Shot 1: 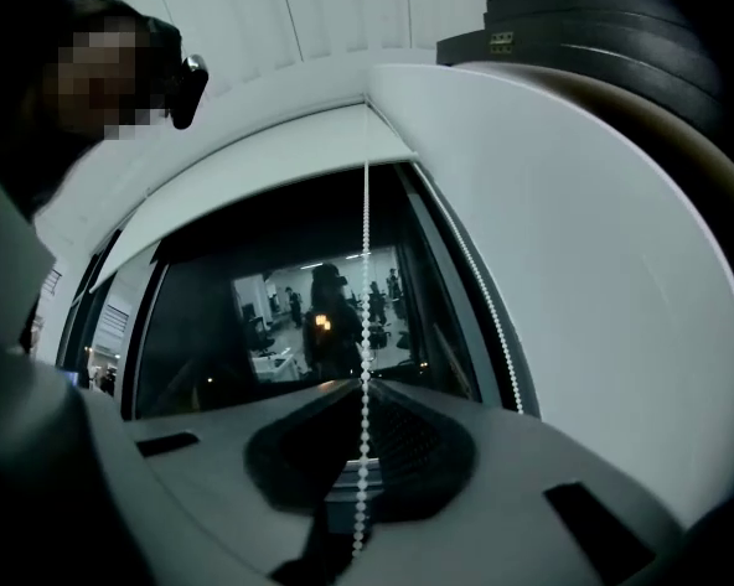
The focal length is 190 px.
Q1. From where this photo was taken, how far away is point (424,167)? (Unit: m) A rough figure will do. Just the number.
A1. 0.43

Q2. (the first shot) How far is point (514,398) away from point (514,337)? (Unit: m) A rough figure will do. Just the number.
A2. 0.09

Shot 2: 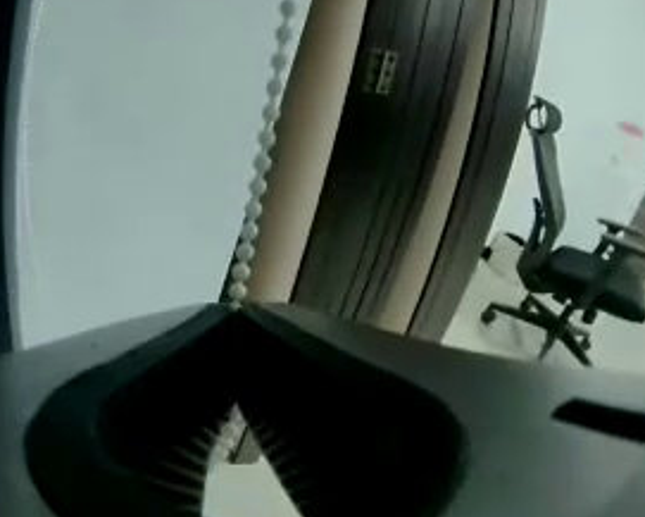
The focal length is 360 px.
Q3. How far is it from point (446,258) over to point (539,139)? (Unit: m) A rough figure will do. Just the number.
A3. 1.17

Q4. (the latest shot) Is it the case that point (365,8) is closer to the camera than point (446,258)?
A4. Yes.

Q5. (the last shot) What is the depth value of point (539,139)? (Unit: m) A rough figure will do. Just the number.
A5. 1.56

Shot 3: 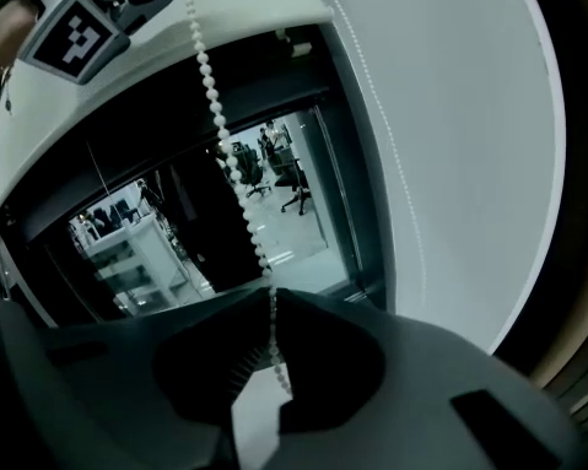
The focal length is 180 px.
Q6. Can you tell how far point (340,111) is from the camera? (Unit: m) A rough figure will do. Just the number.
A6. 0.29

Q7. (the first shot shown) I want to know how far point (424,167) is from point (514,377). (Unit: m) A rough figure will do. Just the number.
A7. 0.50

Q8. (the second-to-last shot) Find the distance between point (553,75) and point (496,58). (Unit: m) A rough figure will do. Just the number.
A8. 1.47

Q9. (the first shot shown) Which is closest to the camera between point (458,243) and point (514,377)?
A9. point (514,377)

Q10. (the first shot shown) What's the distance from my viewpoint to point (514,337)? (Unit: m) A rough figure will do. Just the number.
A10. 0.23

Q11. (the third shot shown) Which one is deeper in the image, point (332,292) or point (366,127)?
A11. point (332,292)

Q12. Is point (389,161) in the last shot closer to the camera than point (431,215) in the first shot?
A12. Yes.

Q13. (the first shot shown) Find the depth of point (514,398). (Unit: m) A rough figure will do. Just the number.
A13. 0.20

